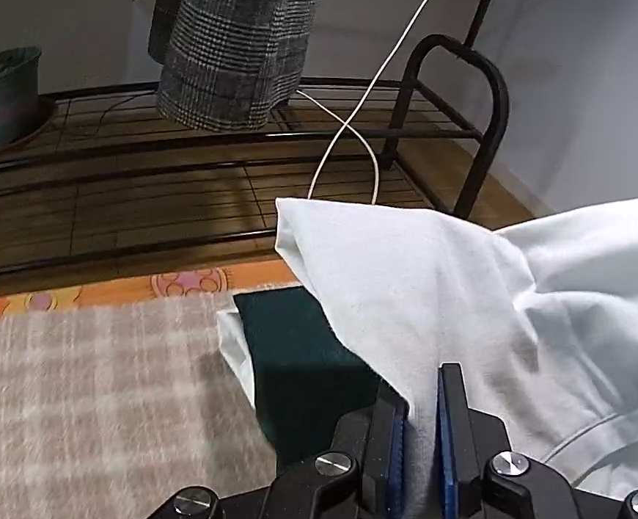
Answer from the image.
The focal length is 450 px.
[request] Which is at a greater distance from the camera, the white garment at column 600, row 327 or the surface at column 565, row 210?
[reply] surface at column 565, row 210
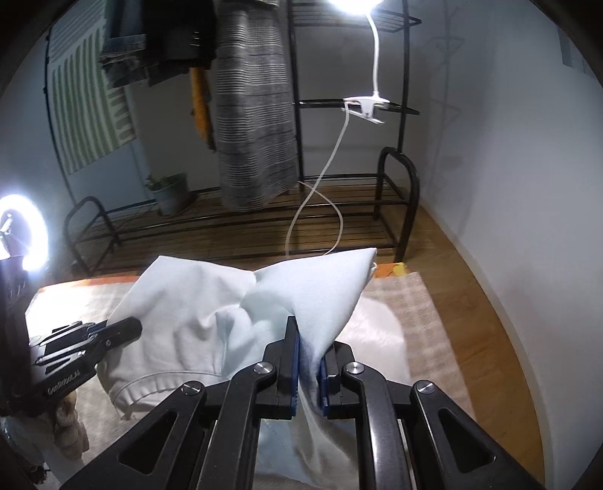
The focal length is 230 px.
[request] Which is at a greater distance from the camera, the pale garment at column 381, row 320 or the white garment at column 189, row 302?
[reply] pale garment
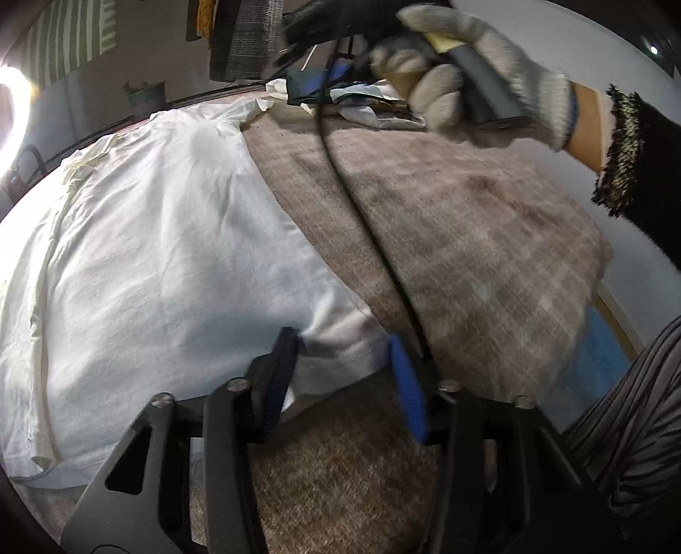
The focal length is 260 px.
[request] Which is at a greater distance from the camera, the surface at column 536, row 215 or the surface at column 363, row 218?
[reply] surface at column 536, row 215
